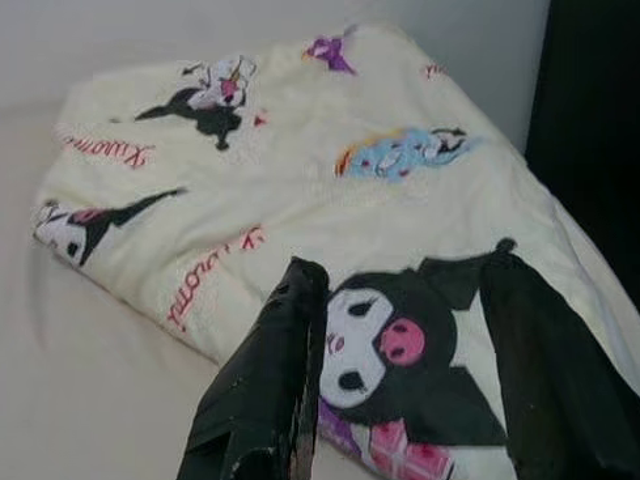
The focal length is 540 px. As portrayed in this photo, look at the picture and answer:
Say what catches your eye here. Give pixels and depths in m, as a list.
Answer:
- black-and-pink cartoon character [403,352]: 0.426 m

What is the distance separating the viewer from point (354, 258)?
1.675ft

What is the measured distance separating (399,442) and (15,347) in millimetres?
451

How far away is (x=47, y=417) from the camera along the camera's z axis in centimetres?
54.2

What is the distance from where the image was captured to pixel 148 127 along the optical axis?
82.3cm

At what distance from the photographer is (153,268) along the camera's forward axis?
0.587 metres

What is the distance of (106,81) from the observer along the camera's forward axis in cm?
94.0

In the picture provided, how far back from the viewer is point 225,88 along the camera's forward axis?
0.885 metres

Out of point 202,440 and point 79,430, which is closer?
point 202,440

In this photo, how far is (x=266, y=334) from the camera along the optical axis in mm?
80

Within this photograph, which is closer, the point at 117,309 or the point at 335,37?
the point at 117,309

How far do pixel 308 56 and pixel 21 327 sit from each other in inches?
23.83

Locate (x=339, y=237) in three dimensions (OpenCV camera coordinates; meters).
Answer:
(0.020, -0.002, 0.540)

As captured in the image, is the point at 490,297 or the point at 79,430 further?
the point at 79,430

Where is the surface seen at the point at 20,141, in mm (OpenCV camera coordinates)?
(-509, -167, 931)

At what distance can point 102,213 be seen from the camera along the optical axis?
0.626 meters

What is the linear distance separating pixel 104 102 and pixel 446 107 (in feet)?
1.830

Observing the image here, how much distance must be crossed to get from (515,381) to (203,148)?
743 mm
